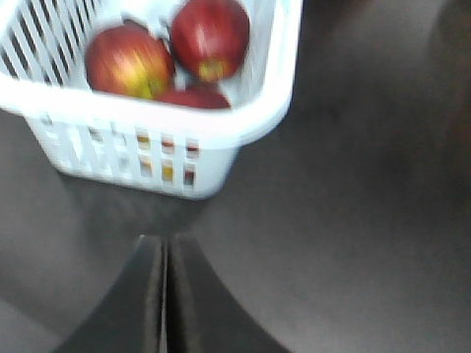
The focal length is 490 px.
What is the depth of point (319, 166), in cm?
42.2
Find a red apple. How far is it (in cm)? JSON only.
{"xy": [211, 25], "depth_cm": 40.1}
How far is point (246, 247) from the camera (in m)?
0.39
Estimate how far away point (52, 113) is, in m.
0.28
